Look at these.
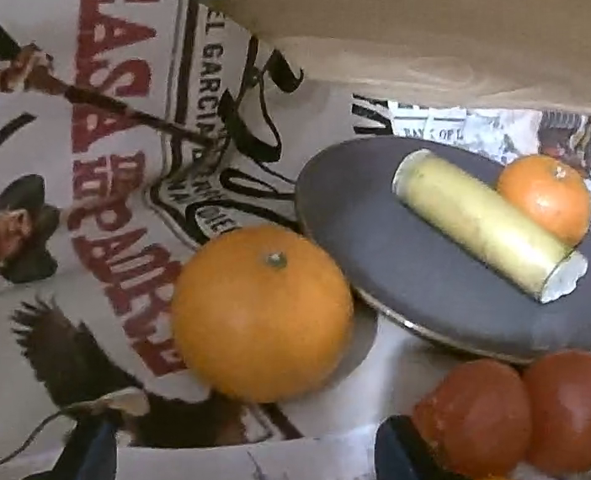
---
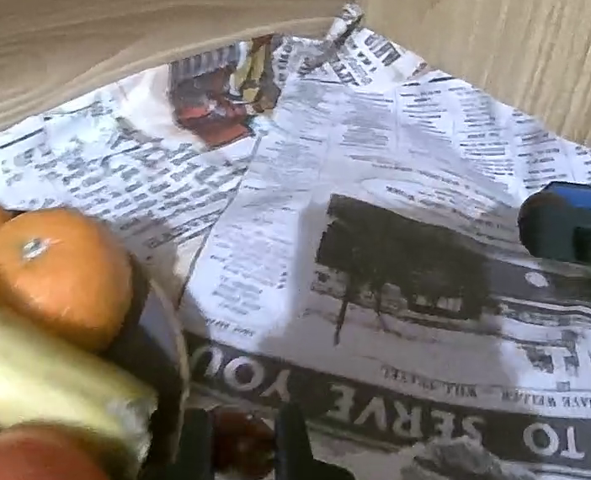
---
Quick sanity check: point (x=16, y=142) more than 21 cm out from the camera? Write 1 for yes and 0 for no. 1
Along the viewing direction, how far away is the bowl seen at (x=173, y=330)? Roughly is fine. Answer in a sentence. The camera is 19 cm from the bowl seen at (x=173, y=330).
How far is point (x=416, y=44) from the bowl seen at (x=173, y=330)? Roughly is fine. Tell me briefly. 31 cm or so.
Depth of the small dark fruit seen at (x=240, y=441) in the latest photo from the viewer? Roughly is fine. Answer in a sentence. I'd say 11 cm.
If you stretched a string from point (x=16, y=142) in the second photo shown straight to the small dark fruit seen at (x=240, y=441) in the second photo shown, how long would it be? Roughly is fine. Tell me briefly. Roughly 27 cm.
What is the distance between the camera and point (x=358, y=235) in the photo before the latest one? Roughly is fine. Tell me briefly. 27 cm, roughly.
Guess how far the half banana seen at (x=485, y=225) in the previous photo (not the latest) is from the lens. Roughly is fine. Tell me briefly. About 26 cm.
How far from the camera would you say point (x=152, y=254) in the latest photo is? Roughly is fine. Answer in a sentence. Point (x=152, y=254) in the latest photo sits about 24 cm away.
